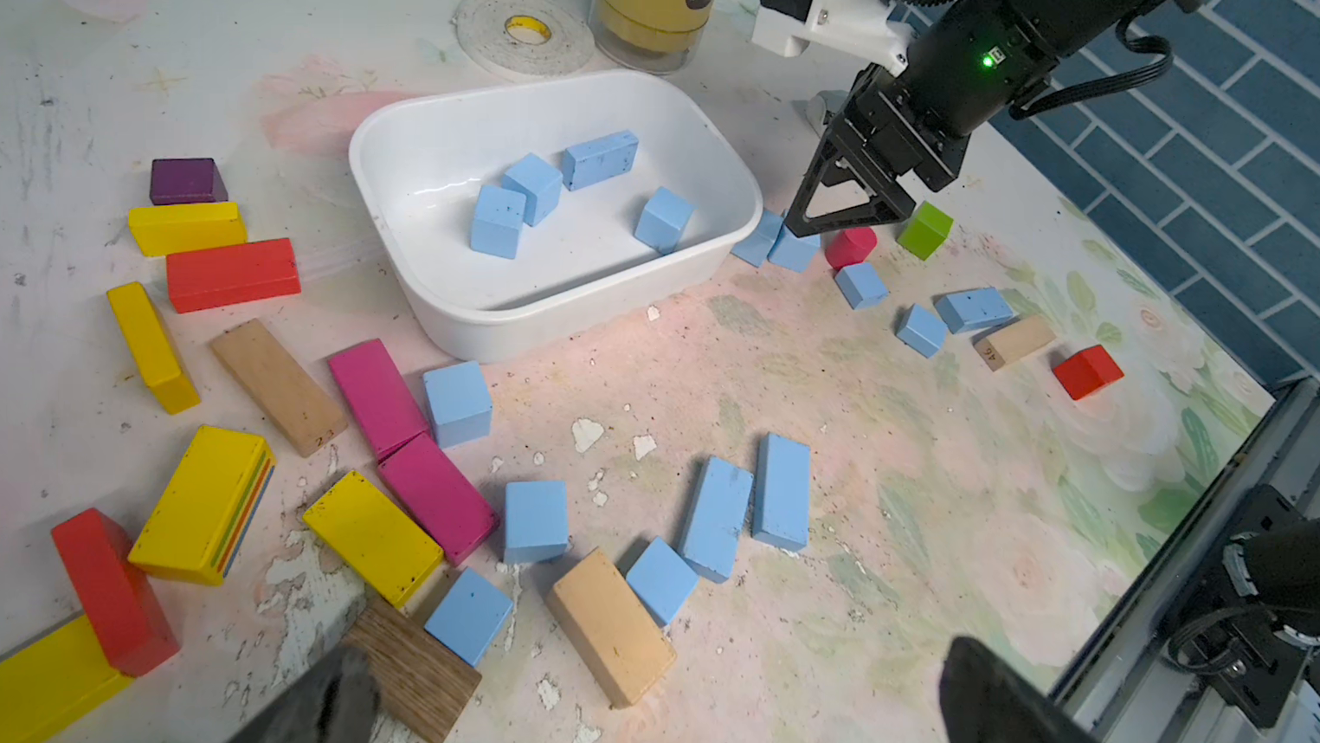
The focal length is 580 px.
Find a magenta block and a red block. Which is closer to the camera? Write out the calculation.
Magenta block: at (363, 369), depth: about 31.3 cm
Red block: at (115, 592), depth: about 22.5 cm
Compare the depths: 22.5 < 31.3
Closer to the camera: red block
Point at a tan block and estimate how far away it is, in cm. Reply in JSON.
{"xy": [606, 621], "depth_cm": 26.6}
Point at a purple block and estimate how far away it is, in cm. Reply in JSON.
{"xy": [184, 177], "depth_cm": 32.9}
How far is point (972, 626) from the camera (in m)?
0.348
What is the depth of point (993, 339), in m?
0.468
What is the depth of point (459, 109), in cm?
36.3
